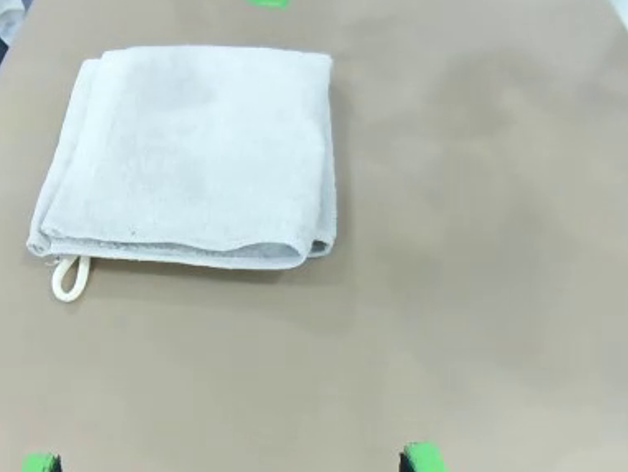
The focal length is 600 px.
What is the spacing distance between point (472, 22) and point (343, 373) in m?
0.36

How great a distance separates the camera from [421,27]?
506 millimetres

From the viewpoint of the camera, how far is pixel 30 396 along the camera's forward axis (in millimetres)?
295

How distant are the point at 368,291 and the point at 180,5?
313 millimetres

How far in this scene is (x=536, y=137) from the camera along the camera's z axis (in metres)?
0.44

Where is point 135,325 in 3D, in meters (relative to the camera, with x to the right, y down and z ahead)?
(-0.100, 0.050, 0.325)

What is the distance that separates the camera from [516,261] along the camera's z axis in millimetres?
376

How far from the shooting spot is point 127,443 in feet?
0.94

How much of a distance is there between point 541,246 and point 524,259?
18 millimetres

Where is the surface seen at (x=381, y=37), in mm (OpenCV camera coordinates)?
(60, -169, 490)

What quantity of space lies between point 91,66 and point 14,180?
4.25 inches

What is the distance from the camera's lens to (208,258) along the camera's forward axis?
1.122 feet

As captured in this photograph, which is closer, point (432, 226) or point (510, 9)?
point (432, 226)

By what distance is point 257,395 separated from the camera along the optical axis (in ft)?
1.02

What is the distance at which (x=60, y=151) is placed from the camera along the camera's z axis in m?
0.38

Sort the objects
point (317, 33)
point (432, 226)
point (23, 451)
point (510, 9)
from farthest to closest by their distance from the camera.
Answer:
point (510, 9) > point (317, 33) > point (432, 226) > point (23, 451)

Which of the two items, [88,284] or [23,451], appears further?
[88,284]

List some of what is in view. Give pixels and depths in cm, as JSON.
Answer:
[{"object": "towel", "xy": [192, 152], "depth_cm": 38.3}]
